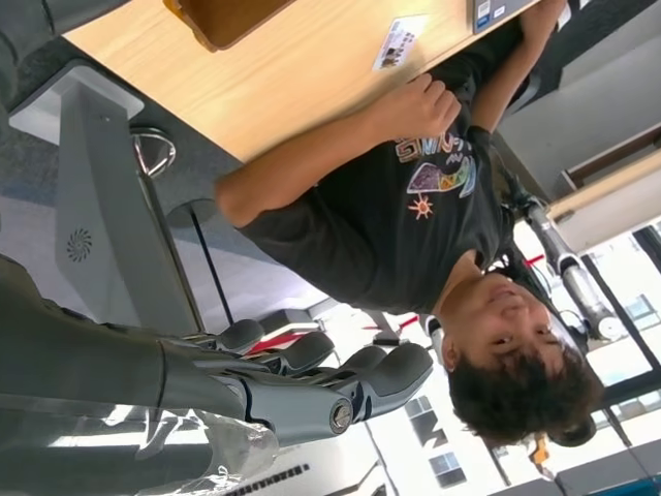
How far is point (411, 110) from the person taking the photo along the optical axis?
0.67 m

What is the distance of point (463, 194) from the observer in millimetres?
804

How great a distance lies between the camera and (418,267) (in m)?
0.78

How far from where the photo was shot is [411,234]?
0.77m

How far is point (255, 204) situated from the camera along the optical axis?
26.92 inches

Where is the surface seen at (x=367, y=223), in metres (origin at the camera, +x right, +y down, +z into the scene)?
(0.061, -0.041, 0.768)

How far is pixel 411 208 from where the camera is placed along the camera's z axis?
0.77 m

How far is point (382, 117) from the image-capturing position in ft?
2.20

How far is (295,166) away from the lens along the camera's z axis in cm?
67.2

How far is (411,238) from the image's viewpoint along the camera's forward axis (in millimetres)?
770
